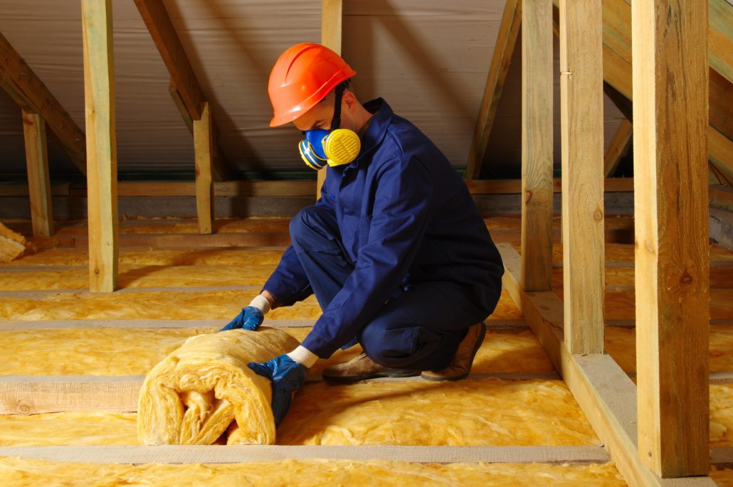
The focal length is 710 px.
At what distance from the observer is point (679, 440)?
1.41 metres

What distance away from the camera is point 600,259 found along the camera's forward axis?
210cm

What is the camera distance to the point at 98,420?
7.25 feet

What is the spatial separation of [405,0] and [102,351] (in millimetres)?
2616

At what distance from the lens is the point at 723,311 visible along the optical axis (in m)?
2.94

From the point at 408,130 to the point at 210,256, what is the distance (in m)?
2.55

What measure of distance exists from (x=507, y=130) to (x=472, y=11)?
1.42 meters

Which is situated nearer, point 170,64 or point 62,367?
point 62,367

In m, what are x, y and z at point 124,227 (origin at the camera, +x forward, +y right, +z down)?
(5.44, -1.84, -0.12)

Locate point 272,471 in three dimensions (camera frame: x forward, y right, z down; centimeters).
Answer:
(168, -22, 54)

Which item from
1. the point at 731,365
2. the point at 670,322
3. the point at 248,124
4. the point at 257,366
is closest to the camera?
the point at 670,322

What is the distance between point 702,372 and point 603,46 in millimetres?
2384

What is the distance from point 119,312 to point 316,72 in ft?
5.20

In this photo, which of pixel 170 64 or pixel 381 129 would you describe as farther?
pixel 170 64

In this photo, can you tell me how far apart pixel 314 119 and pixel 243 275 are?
6.13 feet

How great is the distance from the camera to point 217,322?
2.88m

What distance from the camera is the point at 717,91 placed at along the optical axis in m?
3.00

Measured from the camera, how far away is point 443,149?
18.8 ft

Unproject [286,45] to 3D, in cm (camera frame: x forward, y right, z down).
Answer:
(450, -50, -125)

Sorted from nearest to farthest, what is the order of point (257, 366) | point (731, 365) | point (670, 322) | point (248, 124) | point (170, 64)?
point (670, 322)
point (257, 366)
point (731, 365)
point (170, 64)
point (248, 124)

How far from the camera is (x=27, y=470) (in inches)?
67.0

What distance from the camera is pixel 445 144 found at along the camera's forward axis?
5629mm
